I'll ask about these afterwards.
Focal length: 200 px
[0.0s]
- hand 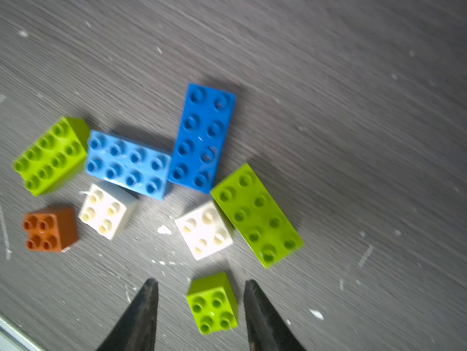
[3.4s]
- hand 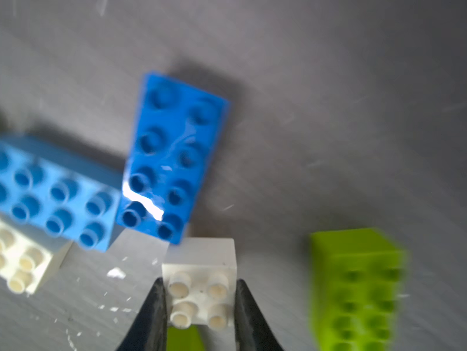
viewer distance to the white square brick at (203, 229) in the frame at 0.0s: 0.138 m
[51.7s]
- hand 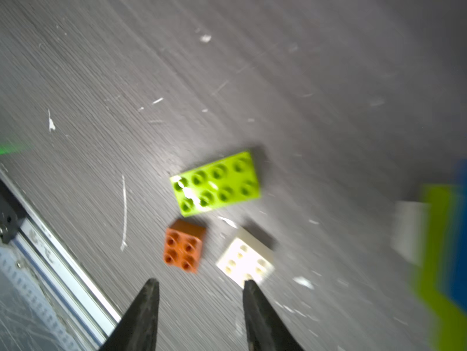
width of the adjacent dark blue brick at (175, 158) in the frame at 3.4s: 0.030 m
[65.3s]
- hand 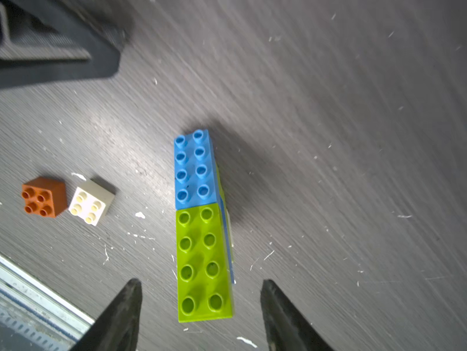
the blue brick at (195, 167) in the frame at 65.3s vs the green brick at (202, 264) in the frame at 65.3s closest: the green brick
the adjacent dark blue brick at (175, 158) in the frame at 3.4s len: 0.061 m
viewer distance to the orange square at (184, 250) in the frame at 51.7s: 0.159 m
